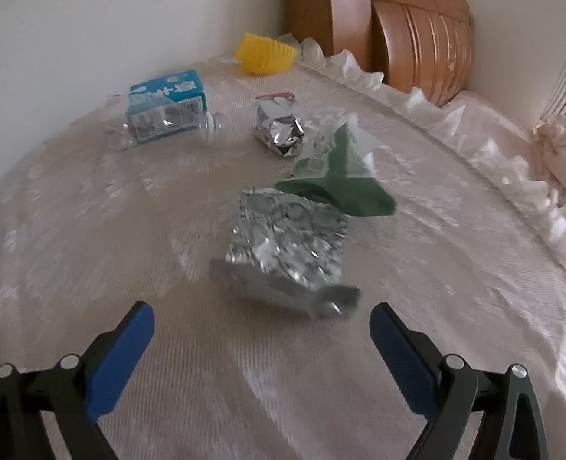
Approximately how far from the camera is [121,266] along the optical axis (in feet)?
0.515

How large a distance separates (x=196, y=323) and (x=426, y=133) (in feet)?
0.967

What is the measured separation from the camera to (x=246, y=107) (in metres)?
0.267

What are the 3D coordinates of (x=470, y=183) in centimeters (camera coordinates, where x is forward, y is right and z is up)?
(21.9, 19.0, 4.7)

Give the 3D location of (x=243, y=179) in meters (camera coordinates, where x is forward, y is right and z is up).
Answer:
(0.205, -0.031, 0.039)

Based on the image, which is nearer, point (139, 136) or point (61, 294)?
point (61, 294)

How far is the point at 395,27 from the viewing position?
0.412 metres

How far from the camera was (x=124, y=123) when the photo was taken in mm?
203

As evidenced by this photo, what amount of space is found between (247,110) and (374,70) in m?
0.364

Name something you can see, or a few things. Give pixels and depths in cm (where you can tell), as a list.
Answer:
- lace-covered table [266, 386]
- crumpled silver foil bag [286, 247]: 17.1 cm
- green wrapper [347, 186]: 15.3 cm
- small silver packet [279, 130]: 21.4 cm
- yellow cup [264, 54]: 29.2 cm
- blue label [168, 86]: 21.8 cm

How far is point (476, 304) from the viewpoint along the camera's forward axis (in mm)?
150

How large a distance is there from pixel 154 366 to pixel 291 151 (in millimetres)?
194

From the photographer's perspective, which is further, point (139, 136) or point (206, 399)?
point (139, 136)

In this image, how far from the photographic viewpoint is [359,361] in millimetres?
132

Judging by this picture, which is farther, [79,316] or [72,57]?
[72,57]

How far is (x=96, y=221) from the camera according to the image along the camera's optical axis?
176mm

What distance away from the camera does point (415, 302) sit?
0.500 feet

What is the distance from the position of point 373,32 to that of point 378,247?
0.471m
